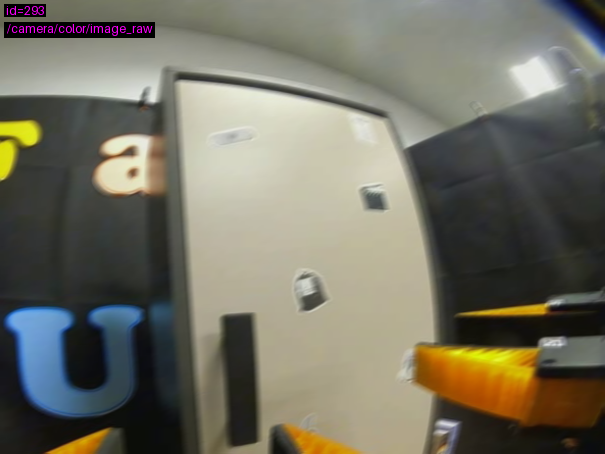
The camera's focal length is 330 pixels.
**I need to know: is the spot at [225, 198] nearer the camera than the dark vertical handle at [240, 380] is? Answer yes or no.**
no

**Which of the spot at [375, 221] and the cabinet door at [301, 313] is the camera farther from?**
spot at [375, 221]

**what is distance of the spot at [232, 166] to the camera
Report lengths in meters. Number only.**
0.382

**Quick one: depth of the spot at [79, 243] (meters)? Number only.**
0.653

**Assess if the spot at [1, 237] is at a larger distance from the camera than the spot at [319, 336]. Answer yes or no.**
yes

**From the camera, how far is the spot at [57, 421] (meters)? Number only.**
0.453

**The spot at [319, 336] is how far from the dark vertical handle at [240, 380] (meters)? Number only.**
0.109

